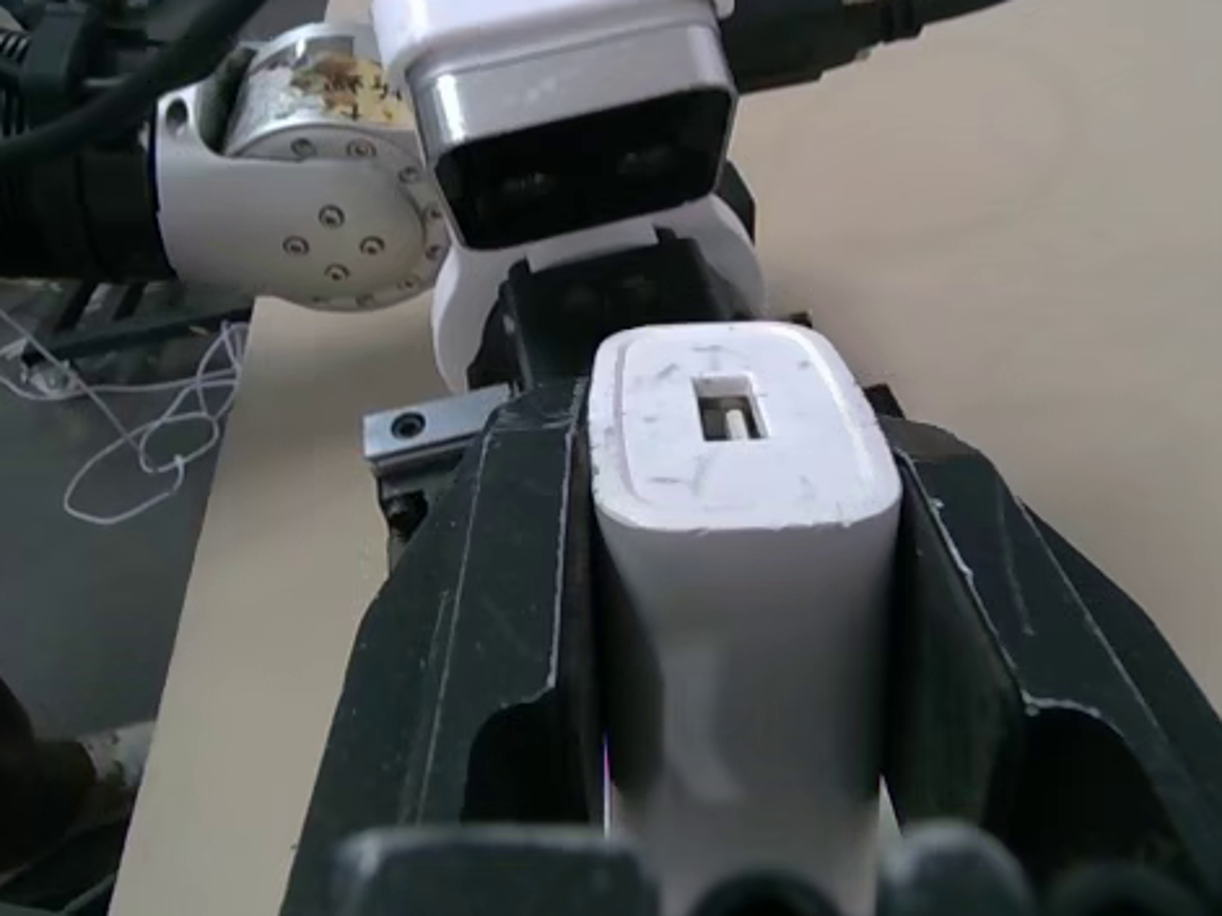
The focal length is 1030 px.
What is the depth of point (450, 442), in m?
0.16
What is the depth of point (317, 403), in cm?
28.1
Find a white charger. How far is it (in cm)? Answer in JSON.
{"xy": [745, 483], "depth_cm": 7.2}
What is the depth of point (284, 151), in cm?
23.2
